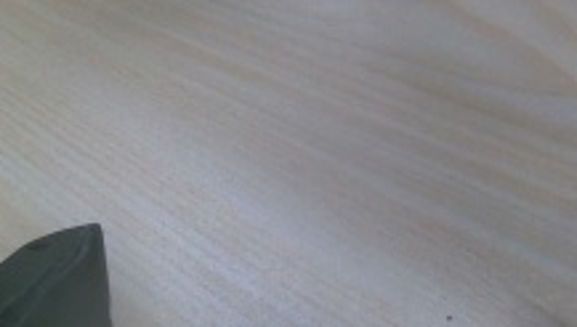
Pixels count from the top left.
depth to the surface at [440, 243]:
122 mm.
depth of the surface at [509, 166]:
131 mm.
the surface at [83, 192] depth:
141 mm.
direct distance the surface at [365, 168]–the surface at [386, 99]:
22 mm.
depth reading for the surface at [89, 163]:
146 mm.
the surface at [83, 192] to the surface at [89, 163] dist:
9 mm.
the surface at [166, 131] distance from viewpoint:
149 mm.
